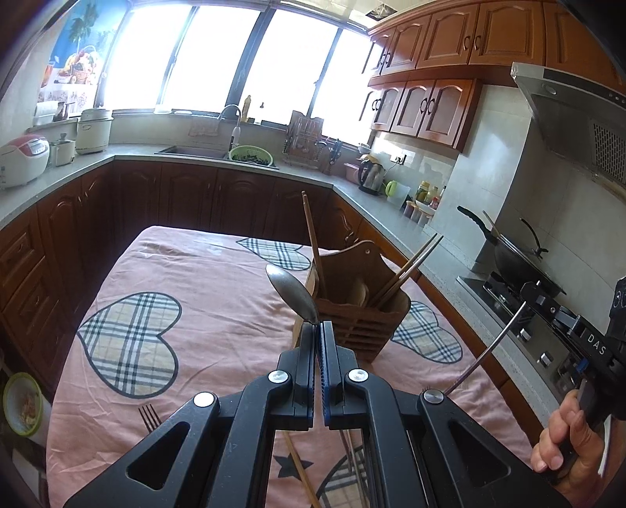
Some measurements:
- depth of point 203,211: 57.0 inches
- 3D dist the table @ 188,250 to the pink heart-patterned cloth @ 219,274: 4.8 inches
- the table @ 188,250 camera range: 22.0 inches
- depth to the pink heart-patterned cloth @ 219,274: 20.5 inches
- which nearer point 196,172 or point 236,93: point 196,172
- point 447,224 vs point 238,304 depth delta: 25.1 inches
- point 203,211 to point 278,308 dist: 48.0 inches
- depth to point 125,266: 17.0 inches
